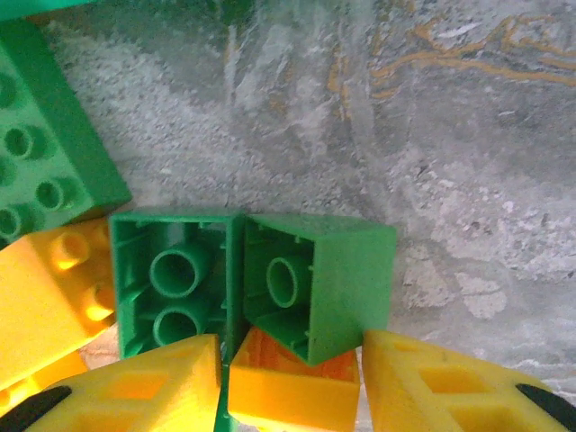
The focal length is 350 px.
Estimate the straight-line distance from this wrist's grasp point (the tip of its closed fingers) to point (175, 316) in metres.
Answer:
0.035

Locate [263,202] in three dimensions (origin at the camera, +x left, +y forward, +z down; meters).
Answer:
(0.008, 0.110, -0.004)

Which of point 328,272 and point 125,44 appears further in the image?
point 125,44

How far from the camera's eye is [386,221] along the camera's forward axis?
4.16 inches

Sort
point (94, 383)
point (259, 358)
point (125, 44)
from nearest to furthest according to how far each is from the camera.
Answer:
1. point (94, 383)
2. point (259, 358)
3. point (125, 44)

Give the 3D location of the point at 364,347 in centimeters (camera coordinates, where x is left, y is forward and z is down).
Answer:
(-1.9, 9.0, 3.4)

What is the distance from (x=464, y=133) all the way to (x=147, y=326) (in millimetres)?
106

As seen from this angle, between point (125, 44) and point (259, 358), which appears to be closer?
point (259, 358)

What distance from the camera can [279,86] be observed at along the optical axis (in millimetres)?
104

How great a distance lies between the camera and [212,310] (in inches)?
3.95

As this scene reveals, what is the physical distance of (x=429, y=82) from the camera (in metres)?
0.098

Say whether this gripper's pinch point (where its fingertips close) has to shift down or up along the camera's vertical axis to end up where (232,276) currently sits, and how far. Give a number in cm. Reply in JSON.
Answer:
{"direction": "up", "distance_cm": 2.0}

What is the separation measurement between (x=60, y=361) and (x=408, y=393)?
0.376ft

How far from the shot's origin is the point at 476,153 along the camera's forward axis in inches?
3.91

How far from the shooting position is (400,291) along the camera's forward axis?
0.108m

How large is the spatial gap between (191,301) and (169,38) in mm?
79

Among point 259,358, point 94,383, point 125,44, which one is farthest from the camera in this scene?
point 125,44

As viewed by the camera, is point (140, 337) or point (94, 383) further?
point (140, 337)

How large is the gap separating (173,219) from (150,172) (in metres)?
0.030

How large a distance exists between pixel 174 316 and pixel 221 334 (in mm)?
15

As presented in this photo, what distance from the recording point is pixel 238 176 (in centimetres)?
11.0

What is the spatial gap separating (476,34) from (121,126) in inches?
4.28

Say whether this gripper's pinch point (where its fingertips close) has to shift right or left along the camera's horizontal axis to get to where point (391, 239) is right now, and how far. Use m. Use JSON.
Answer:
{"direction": "right", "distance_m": 0.025}

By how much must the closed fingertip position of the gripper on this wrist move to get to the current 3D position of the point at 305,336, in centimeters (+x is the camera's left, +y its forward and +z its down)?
(-0.3, -0.8, -0.6)

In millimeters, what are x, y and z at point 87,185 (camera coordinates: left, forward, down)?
(57, 98, -9)

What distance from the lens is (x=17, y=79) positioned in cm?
9.4

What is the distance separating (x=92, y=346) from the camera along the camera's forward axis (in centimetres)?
12.6
